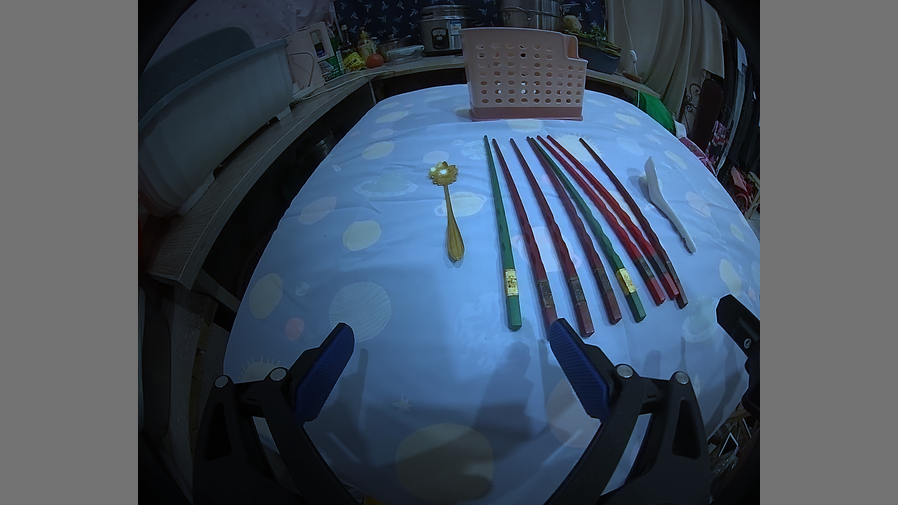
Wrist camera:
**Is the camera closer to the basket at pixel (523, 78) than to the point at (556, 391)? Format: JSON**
{"estimate": false}

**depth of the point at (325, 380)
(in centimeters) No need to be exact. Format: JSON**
{"estimate_cm": 8}

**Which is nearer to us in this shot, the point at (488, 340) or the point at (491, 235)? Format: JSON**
{"estimate": "point at (488, 340)"}

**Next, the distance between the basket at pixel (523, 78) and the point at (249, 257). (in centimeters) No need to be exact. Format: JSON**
{"estimate_cm": 68}

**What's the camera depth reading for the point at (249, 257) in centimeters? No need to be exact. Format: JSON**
{"estimate_cm": 45}

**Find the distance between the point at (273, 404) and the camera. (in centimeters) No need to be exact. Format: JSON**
{"estimate_cm": 5}

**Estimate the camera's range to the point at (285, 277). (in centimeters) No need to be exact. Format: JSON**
{"estimate_cm": 18}

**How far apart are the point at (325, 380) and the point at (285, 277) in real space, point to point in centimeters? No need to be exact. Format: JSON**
{"estimate_cm": 14}

